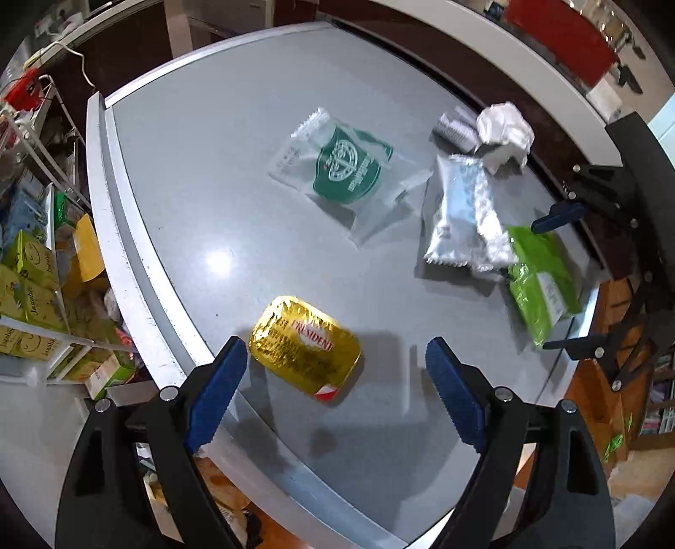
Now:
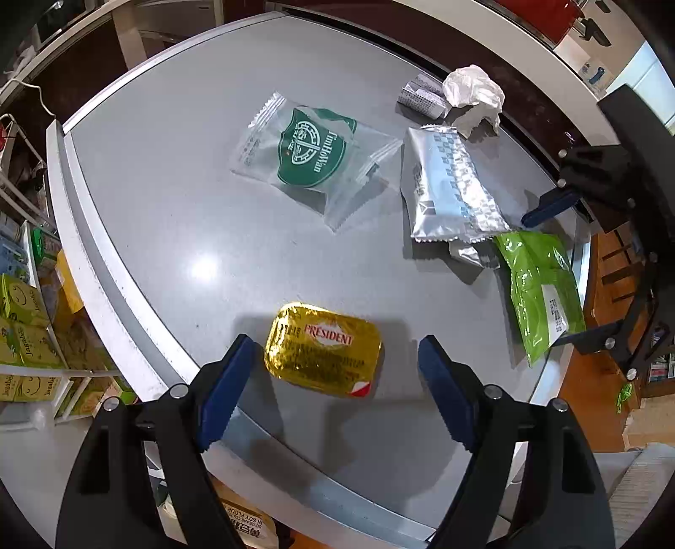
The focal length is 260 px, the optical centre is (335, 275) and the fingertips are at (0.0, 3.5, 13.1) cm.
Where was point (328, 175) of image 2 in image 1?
[361, 195]
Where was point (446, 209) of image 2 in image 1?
[460, 236]
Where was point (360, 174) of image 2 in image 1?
[389, 198]
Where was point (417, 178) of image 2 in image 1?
[438, 204]
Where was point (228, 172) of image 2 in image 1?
[265, 176]
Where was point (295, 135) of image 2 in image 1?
[335, 153]
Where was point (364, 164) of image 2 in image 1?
[394, 189]
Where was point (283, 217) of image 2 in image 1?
[313, 227]
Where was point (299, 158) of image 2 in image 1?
[336, 175]
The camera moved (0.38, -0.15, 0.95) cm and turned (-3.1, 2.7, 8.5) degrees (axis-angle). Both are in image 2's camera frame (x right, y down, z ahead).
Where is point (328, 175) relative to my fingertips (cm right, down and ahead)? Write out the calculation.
Same point in image 1: (361, 195)
Lens distortion: small
Without the rotation = (361, 195) rotated by (3.1, -2.7, -8.5) degrees = (336, 177)
Parallax in x = 336 - 328 = 8 px, too small to triangulate
Depth ~ 12.0 cm
Right of the camera ~ -0.3 cm
Down from the camera ~ -4.9 cm
Offset = (right, down, depth) - fingertips = (-0.3, -4.9, 12.0) - (0.0, 3.5, 13.1) = (-0.3, -8.4, -1.1) cm
Would the fingertips close on that exact spot? no
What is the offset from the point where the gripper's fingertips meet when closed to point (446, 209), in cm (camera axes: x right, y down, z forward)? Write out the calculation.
Same point in image 1: (460, 236)
Lens distortion: small
Without the rotation = (460, 236) rotated by (3.1, -2.7, -8.5) degrees = (439, 205)
Parallax in x = 439 - 446 = -7 px, too small to triangulate
Depth ~ 13.1 cm
Right of the camera ~ 6.1 cm
Down from the camera ~ -3.7 cm
Offset = (right, down, depth) - fingertips = (6.1, -3.7, 13.1) - (0.0, 3.5, 13.1) = (6.1, -7.2, 0.0) cm
Would the fingertips close on that exact spot? no
